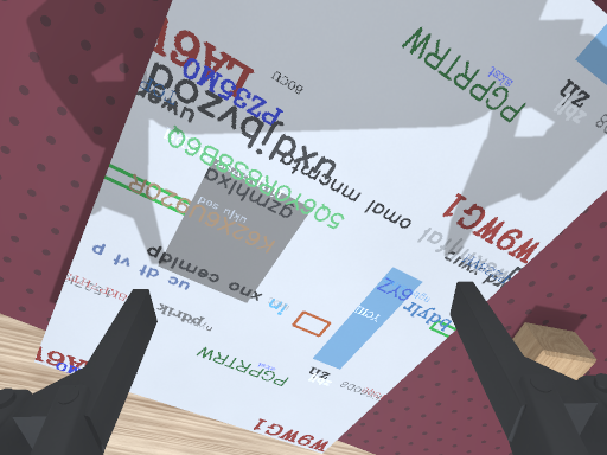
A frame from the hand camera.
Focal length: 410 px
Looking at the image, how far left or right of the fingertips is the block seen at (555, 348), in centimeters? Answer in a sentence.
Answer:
The arm's lateral step to align the jaws with the block seen at (555, 348) is 11.6 centimeters right.
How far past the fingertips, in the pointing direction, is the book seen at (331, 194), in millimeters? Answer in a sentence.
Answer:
The approach depth from the fingertips to the book seen at (331, 194) is about 19 millimeters.
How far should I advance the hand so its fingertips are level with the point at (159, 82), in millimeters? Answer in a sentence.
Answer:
Along the gripper's pointing direction, the point at (159, 82) lies ahead of the fingertips by 18 millimeters.
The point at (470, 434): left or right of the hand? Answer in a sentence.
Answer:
In the photo, the point at (470, 434) is found to the right of the gripper.
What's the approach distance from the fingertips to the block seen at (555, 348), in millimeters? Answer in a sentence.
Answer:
The gripper's remaining advance to be level with the block seen at (555, 348) is 28 millimeters.
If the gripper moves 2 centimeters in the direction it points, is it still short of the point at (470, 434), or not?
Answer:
Yes
